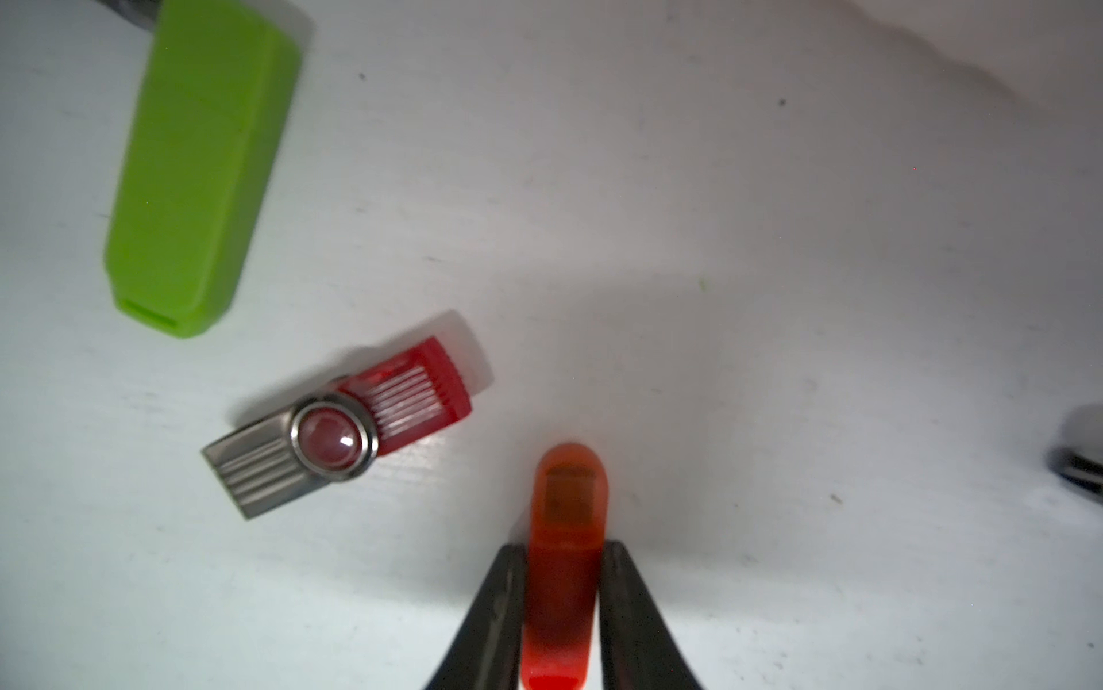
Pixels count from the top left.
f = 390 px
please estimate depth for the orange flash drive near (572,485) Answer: Roughly 3.3 in.
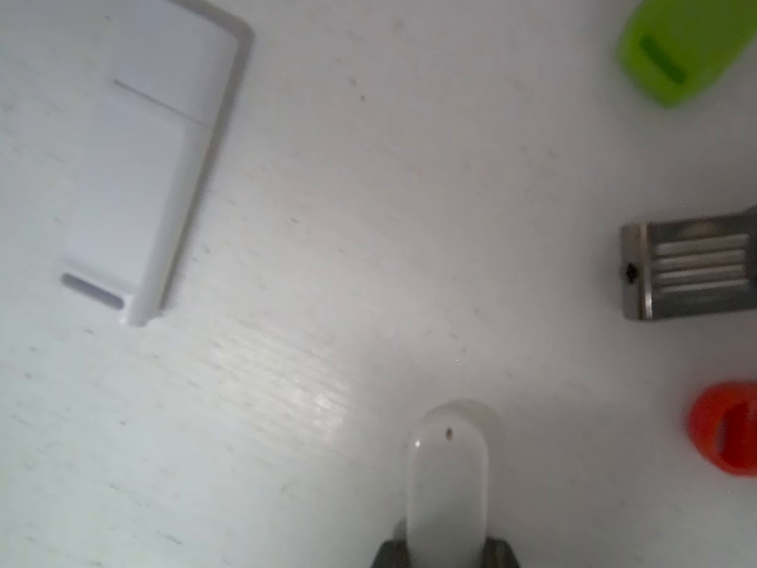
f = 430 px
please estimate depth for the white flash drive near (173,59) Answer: Roughly 3.0 in.
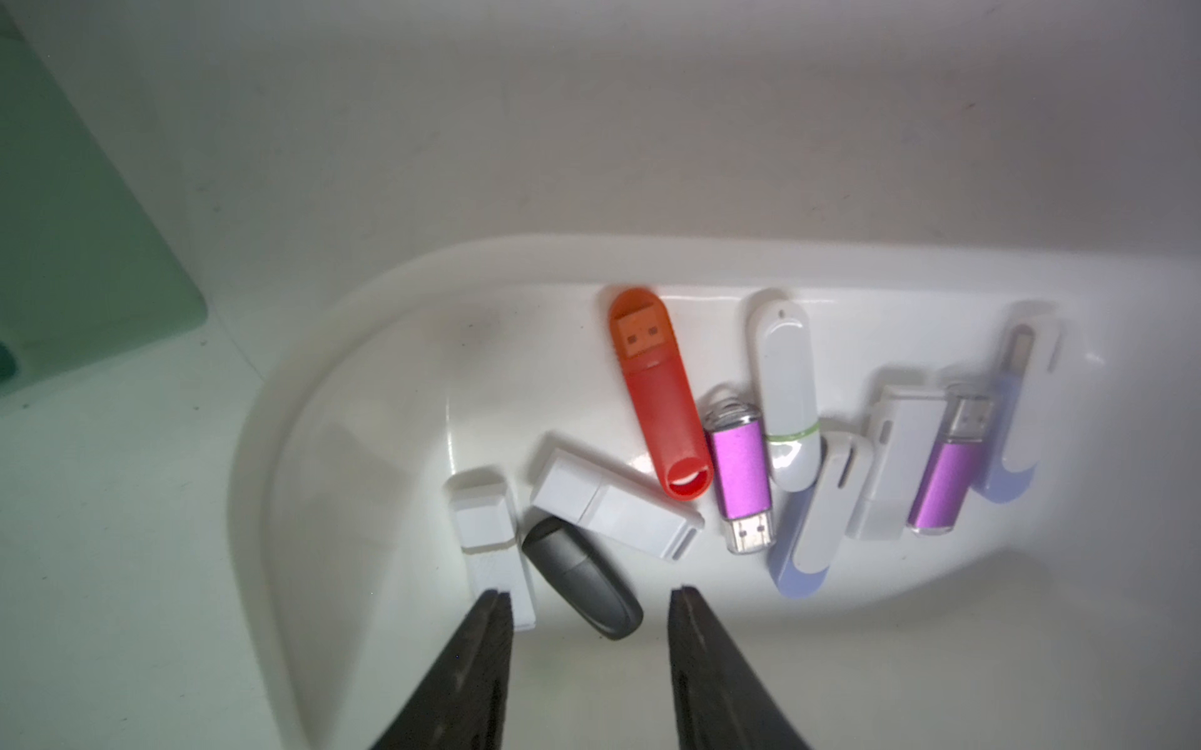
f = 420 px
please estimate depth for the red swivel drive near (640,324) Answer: Roughly 4.5 in.
